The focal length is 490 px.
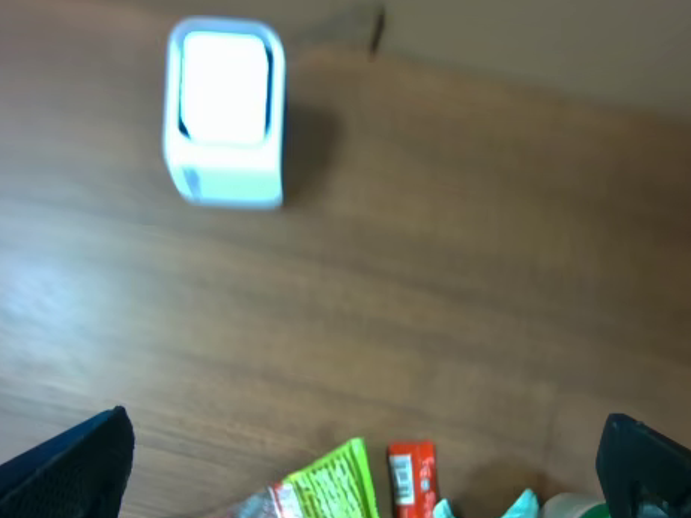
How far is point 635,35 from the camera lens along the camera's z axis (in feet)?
1.314

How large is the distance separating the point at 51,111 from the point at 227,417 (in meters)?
0.323

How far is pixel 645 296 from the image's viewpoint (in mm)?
414

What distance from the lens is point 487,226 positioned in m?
0.429

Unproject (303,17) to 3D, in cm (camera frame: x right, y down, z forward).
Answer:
(-4.0, -23.7, 47.3)

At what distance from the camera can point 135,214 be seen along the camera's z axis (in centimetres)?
42.1

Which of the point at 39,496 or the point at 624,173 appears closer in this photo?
the point at 39,496

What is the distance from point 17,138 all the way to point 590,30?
51.5 cm

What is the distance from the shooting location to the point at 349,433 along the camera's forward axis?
1.207ft

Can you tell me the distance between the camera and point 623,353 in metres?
0.396

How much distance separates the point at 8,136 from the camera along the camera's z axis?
44.1cm

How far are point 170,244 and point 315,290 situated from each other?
0.128 m

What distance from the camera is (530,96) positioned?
47.8 centimetres

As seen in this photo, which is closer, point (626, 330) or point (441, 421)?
point (441, 421)

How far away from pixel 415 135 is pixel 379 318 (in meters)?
0.181

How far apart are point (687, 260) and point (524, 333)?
0.577 ft

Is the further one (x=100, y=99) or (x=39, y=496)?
(x=100, y=99)

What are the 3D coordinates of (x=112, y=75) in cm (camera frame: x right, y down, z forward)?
(-22.1, -17.5, 46.7)

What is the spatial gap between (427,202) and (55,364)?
0.329 m

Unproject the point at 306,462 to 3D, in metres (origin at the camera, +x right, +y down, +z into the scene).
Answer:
(-0.028, 0.151, 0.361)

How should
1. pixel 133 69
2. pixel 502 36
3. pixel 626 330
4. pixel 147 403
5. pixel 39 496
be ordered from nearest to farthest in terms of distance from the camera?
pixel 39 496
pixel 147 403
pixel 626 330
pixel 502 36
pixel 133 69

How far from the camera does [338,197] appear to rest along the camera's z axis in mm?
433

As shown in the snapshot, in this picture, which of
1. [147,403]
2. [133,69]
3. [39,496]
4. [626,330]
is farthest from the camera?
[133,69]
